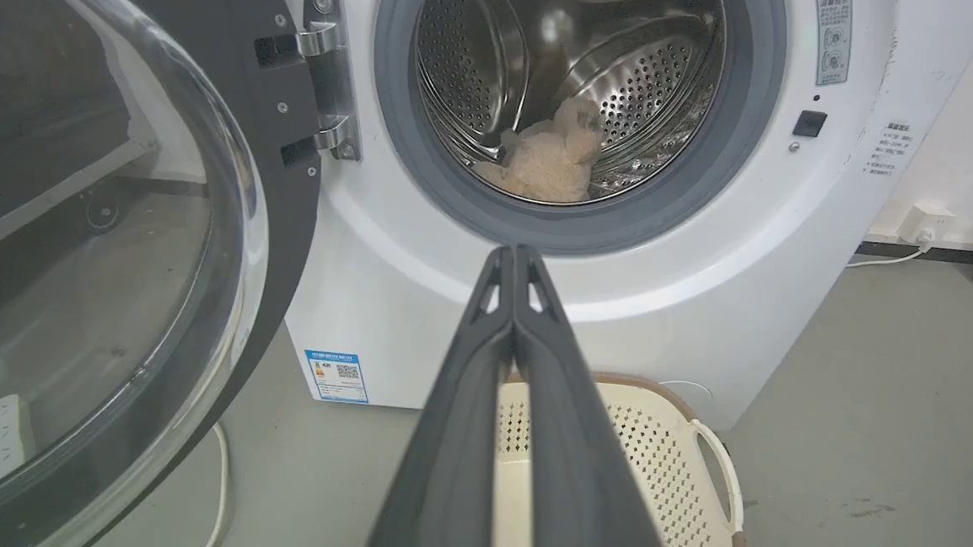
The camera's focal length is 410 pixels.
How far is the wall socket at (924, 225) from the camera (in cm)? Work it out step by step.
Physical span ≈ 10.2 cm
Edges: (914, 244), (935, 206)
Span in pixels = sqrt((935 - 914)^2 + (244 - 206)^2) = 43 px
Distance = focal length * physical span / span in pixels = 410 * 10.2 / 43 = 97.3 cm
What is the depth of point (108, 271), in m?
0.244
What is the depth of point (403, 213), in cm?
42.6
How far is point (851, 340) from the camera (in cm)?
81.0
